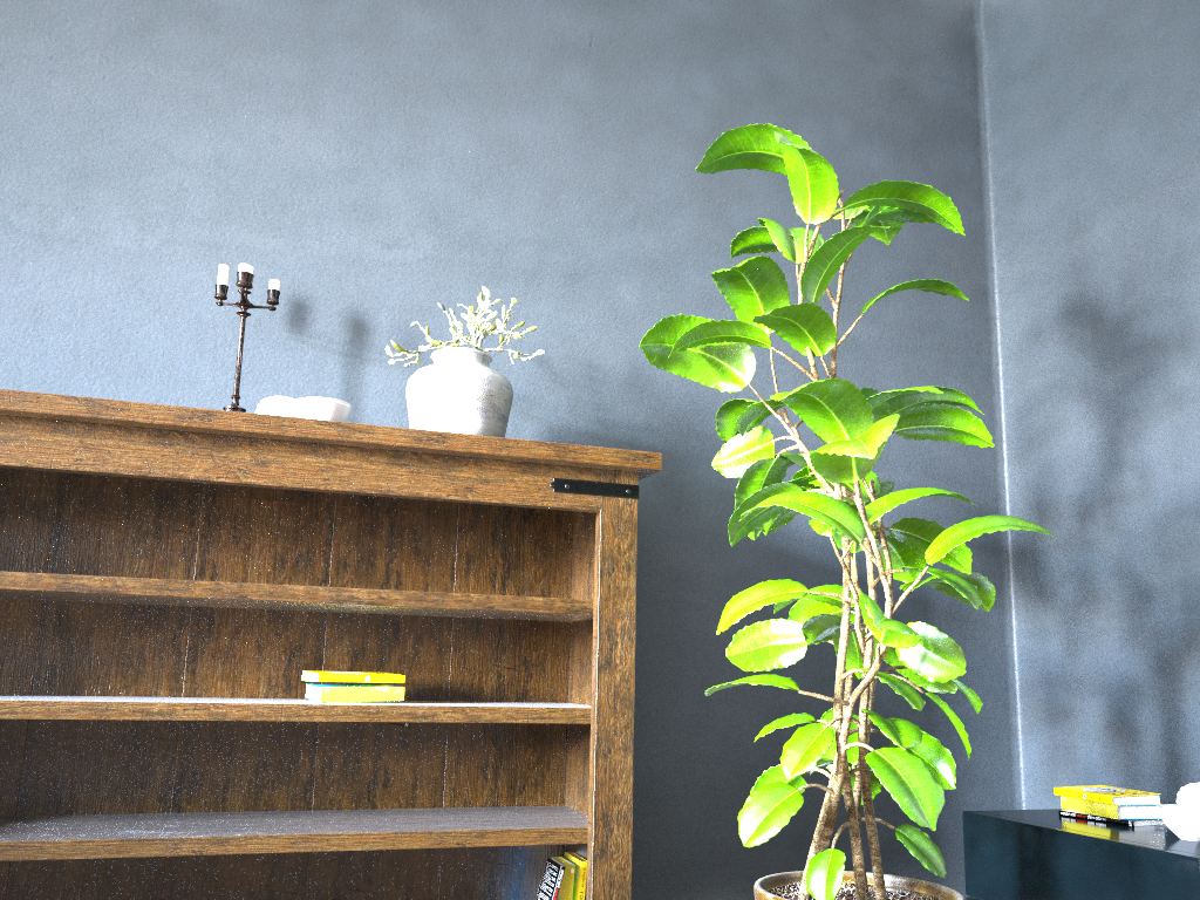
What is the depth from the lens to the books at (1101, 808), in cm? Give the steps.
Opposite edges: (1054, 793), (1161, 804)
Physical size parallel to the image plane ≈ 24.6 cm
Size in the image = √((1161 - 1054)² + (804 - 793)²) = 108 px
Focal length ≈ 1040 px
Distance from the camera = focal length × physical size / size in the image = 1040 × 24.6 / 108 = 236.9 cm
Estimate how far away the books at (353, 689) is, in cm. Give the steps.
Opposite edges: (304, 686), (405, 689)
Physical size parallel to the image plane ≈ 21.9 cm
Size in the image = √((405 - 304)² + (689 - 686)²) = 101 px
Distance from the camera = focal length × physical size / size in the image = 1040 × 21.9 / 101 = 225.5 cm
